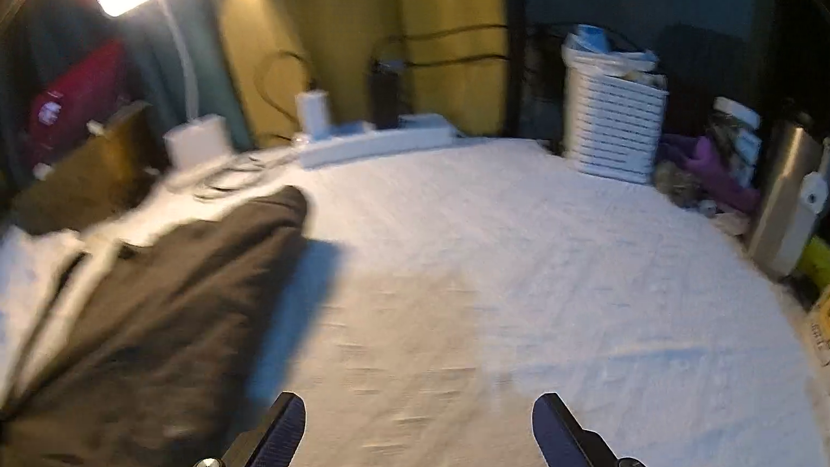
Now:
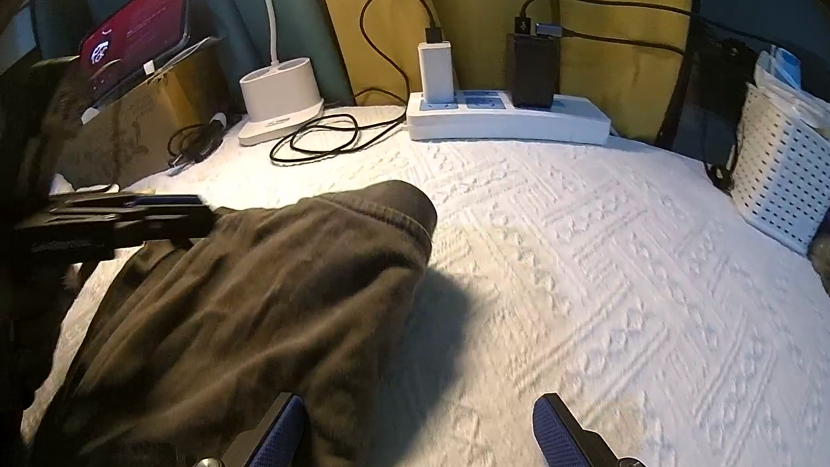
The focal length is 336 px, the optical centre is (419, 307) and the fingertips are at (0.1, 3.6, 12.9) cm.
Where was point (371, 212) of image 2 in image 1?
[269, 201]
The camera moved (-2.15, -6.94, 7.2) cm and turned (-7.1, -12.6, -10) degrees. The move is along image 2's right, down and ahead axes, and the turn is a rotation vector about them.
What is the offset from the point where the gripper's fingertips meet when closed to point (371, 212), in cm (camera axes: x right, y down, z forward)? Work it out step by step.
In image 1: (269, 201)
Lens distortion: too large to triangulate
Estimated depth ≈ 13.5 cm
Right of the camera ≈ -2.0 cm
Down from the camera ≈ -4.0 cm
Offset = (right, down, depth) - fingertips = (-2.0, -4.0, 13.5) - (0.1, 3.6, 12.9) = (-2.1, -7.6, 0.6) cm
Would closing now pinch that exact spot? no
